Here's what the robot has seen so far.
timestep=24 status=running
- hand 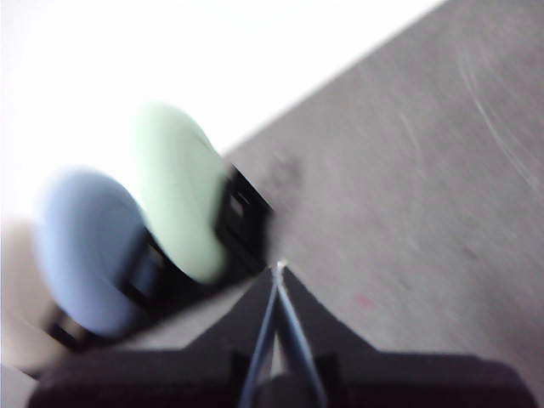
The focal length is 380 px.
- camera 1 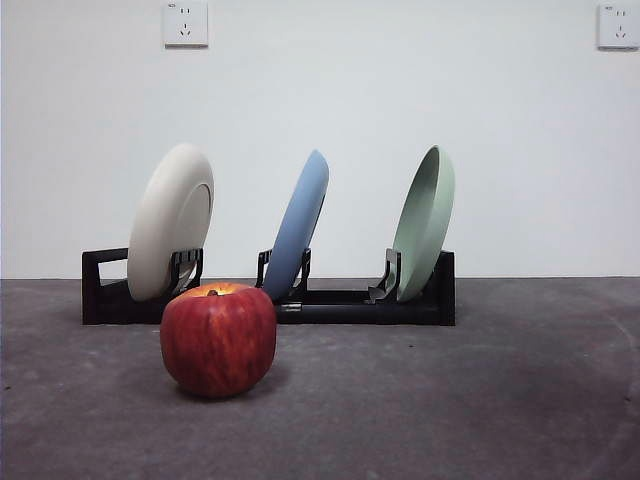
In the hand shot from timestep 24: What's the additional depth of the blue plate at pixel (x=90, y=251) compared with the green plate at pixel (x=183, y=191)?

68 mm

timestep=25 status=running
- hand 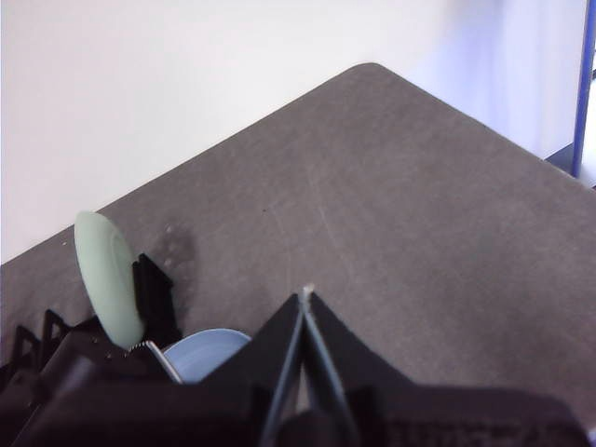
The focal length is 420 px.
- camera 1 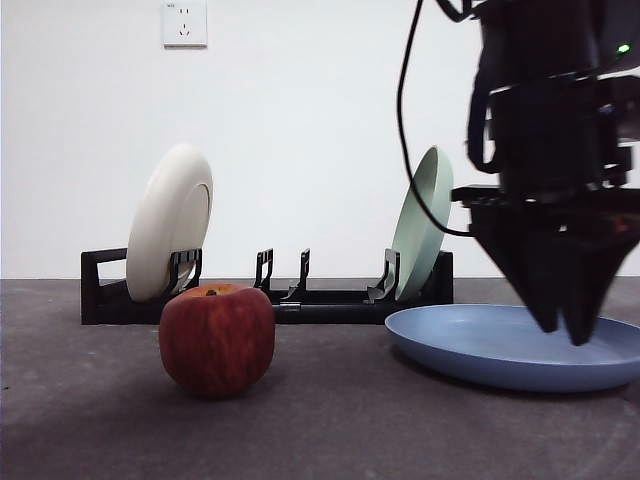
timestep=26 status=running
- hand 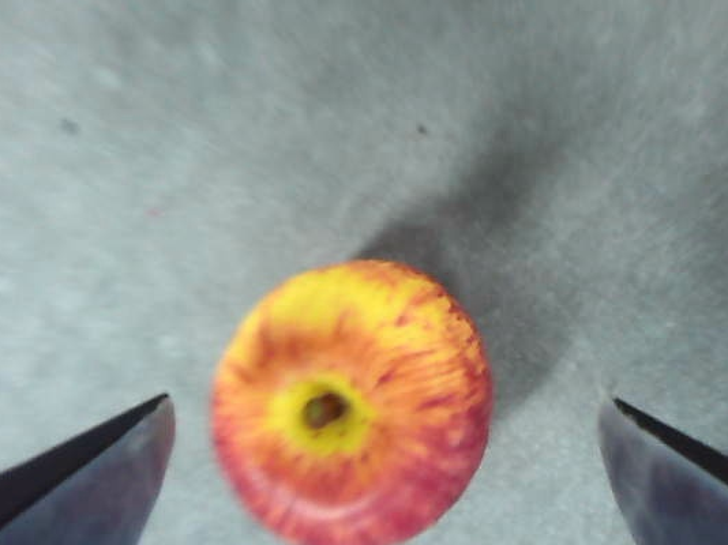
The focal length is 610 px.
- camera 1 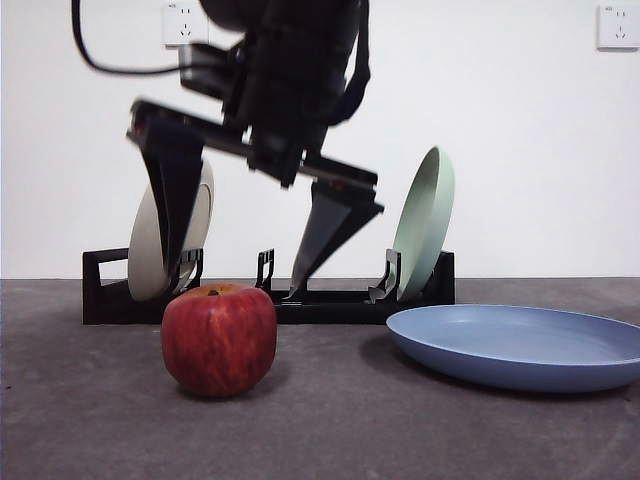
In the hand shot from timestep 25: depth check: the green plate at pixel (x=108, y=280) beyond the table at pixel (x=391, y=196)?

No

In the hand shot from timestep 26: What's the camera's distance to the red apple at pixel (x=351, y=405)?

142 mm

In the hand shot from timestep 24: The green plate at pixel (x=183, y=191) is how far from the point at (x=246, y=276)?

123 mm

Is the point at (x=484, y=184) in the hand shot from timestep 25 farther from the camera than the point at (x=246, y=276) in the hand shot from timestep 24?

Yes

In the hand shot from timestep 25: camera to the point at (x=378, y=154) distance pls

705 mm

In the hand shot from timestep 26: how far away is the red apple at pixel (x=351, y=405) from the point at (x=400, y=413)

12 mm

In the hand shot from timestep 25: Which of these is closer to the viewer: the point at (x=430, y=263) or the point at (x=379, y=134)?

The point at (x=430, y=263)

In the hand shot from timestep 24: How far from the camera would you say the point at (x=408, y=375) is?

54 mm

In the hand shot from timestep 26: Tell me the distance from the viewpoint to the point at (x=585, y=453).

192 mm

